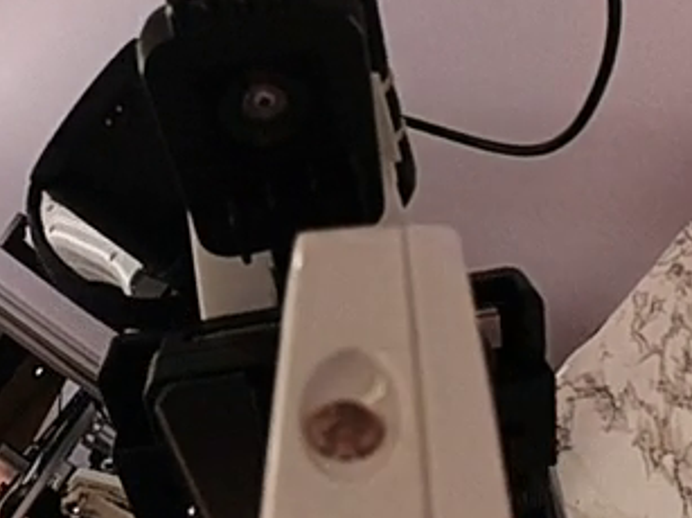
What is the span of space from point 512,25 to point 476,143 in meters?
0.114

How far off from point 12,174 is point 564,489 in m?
0.628

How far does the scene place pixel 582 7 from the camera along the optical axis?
66.4 cm

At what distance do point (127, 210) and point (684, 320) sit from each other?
47.6cm

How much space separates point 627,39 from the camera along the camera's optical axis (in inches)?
26.35

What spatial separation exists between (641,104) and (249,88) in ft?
2.105

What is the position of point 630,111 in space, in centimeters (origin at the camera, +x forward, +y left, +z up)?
(68.7, -26.6, 13.8)

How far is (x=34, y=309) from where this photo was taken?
32.73 inches

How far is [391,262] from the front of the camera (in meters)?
0.063

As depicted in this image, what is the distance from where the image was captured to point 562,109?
693mm

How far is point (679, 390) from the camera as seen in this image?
515 millimetres

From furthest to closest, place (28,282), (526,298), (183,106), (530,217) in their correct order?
(28,282)
(530,217)
(526,298)
(183,106)

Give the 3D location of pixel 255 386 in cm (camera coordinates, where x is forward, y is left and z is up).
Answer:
(14.9, 1.7, -2.5)

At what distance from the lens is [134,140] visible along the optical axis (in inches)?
8.53

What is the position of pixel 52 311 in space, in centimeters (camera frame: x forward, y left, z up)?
(83.0, 32.9, -6.0)

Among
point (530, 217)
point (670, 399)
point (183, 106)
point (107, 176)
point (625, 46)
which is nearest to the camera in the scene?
point (183, 106)

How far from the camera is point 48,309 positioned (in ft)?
2.721

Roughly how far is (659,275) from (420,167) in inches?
9.55

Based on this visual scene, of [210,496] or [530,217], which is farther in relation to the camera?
[530,217]

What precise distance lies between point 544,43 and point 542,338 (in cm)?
56.4

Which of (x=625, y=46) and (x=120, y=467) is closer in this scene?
(x=120, y=467)

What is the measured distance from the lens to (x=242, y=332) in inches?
6.44

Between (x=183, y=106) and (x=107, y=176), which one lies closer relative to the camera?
(x=183, y=106)
